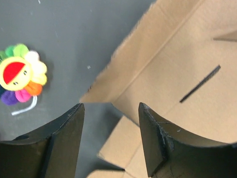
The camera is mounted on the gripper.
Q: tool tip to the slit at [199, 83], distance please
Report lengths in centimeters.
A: Approx. 11.5 centimetres
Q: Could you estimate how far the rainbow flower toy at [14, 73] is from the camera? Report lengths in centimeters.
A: Approx. 18.4 centimetres
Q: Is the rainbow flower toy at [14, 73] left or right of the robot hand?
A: Left
